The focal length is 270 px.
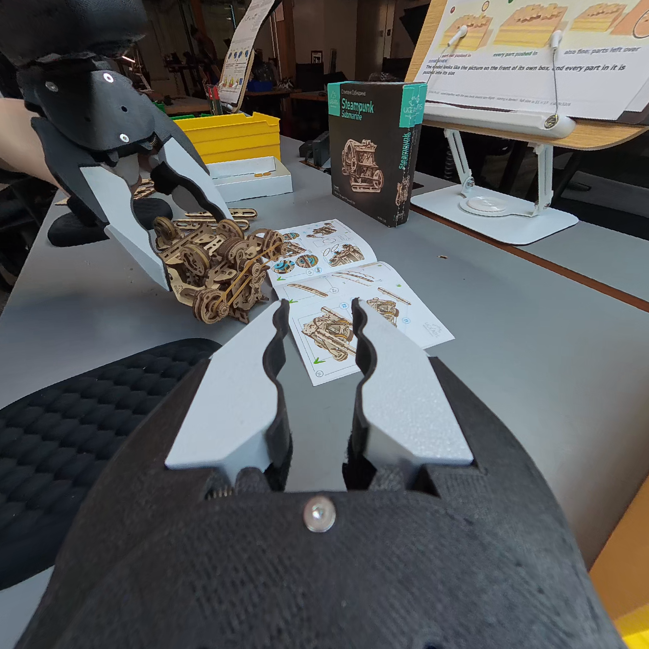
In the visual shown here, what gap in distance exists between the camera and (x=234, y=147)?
0.652 metres

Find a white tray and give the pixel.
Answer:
(253, 175)

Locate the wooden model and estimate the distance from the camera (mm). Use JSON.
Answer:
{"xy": [217, 270], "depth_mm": 237}

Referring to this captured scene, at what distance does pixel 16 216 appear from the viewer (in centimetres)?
89.6

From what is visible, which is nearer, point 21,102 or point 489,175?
point 21,102

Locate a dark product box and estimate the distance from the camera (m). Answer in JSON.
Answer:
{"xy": [372, 151], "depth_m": 0.398}

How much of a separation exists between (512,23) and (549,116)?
0.449ft

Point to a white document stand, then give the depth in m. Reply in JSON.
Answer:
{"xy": [499, 207], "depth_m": 0.449}

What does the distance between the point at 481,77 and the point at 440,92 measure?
2.19 inches

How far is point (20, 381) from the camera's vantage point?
0.237 metres

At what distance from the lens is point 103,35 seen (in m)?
0.142

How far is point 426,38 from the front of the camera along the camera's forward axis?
0.401m

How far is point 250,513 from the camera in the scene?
50mm

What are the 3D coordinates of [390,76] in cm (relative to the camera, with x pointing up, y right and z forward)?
(217.9, 58.2, 239.6)

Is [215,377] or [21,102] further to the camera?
[21,102]

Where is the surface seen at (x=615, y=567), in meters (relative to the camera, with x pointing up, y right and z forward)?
(-0.104, 0.125, 0.117)

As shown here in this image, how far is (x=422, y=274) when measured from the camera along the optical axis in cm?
33.4

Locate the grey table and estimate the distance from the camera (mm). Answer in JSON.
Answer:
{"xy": [527, 368], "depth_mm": 226}

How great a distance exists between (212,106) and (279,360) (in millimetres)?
1428

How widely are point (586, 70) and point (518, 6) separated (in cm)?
12.3

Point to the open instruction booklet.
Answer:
(348, 297)

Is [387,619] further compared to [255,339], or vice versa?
[255,339]

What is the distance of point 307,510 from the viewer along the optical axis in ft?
0.169
